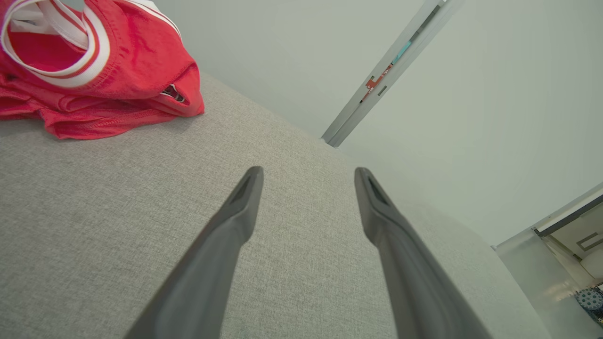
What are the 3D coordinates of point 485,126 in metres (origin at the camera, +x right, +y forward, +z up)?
(0.620, 0.750, 0.117)

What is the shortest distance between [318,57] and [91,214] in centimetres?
64.4

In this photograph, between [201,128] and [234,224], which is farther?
[201,128]

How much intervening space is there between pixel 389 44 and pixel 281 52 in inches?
12.13

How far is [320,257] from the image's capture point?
254 mm

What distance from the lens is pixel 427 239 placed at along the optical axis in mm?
415

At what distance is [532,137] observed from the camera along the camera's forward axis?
0.76 meters

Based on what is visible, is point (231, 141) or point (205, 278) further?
point (231, 141)

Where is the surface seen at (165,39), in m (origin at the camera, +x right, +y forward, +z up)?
(-0.145, 0.241, 0.131)

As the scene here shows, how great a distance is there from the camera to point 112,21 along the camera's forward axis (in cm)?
21.3

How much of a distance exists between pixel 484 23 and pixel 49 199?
903 millimetres

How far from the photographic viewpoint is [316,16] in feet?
2.00

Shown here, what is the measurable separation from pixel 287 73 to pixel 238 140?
1.482 feet

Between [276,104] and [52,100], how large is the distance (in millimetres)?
606

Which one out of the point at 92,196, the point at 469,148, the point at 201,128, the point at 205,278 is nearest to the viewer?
the point at 205,278

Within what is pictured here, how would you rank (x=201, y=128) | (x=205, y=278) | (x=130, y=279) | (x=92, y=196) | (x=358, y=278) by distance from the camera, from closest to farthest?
(x=205, y=278), (x=130, y=279), (x=92, y=196), (x=358, y=278), (x=201, y=128)

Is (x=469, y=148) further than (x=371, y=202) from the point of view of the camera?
Yes

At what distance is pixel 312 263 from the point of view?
243 mm

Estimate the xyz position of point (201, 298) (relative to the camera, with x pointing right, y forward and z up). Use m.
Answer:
(-0.025, 0.057, -0.035)

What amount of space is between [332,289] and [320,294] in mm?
17

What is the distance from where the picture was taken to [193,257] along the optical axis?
6.2 centimetres

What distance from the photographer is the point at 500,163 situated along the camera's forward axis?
32.30 inches

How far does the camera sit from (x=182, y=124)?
285mm
